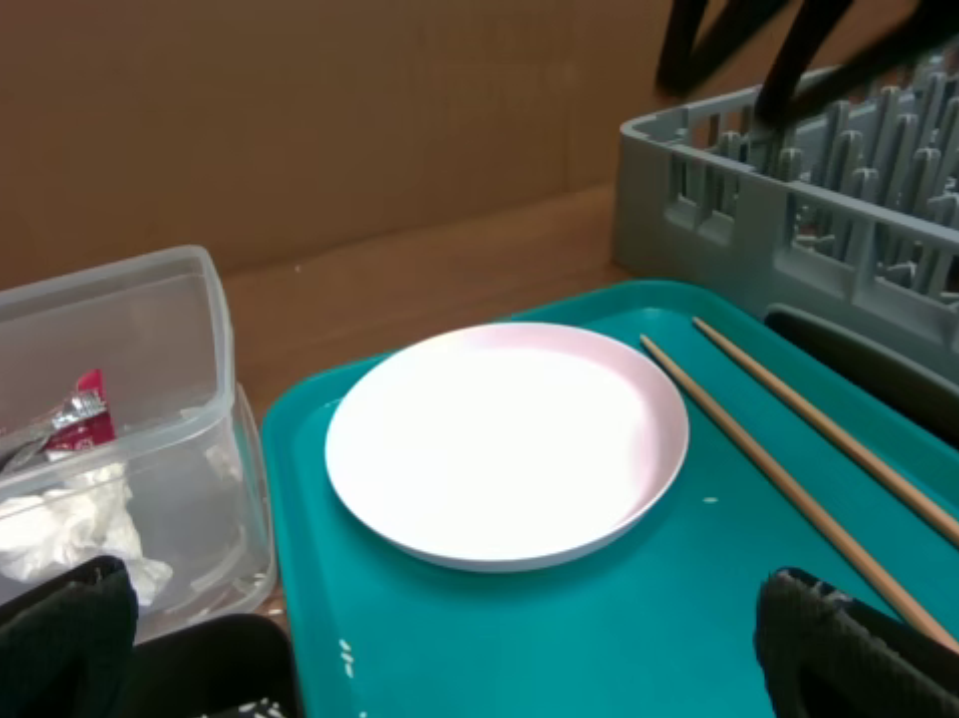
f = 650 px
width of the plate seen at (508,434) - 18.4 centimetres
